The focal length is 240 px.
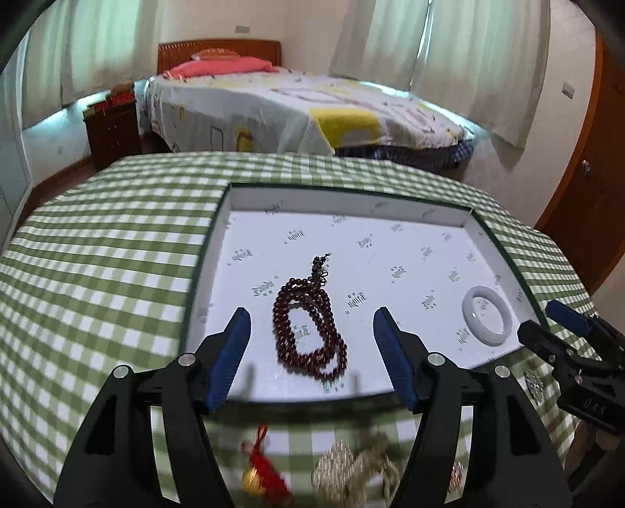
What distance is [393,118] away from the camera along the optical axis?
60.0cm

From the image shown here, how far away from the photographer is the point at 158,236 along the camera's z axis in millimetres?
216

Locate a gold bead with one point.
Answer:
(252, 480)

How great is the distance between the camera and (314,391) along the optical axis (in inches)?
5.41

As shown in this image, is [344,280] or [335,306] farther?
[344,280]

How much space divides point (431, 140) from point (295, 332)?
96.3 cm

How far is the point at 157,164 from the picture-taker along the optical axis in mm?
375

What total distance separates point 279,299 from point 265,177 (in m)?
0.206

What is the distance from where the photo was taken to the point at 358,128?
0.493 metres

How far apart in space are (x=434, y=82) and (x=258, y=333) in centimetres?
179.5

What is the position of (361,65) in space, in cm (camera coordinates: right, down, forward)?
(38.8, -146.8, 144.9)

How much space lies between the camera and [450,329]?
0.183 meters

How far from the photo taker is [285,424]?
0.395 feet

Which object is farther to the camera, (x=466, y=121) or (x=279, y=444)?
(x=466, y=121)

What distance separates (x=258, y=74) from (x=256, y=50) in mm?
994

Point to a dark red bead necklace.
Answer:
(309, 321)

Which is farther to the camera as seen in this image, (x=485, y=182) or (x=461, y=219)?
(x=485, y=182)

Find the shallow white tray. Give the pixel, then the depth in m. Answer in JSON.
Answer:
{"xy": [426, 213], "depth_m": 0.289}

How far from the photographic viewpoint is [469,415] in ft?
0.412

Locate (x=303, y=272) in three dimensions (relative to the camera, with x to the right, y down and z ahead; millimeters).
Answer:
(-8, 18, 209)
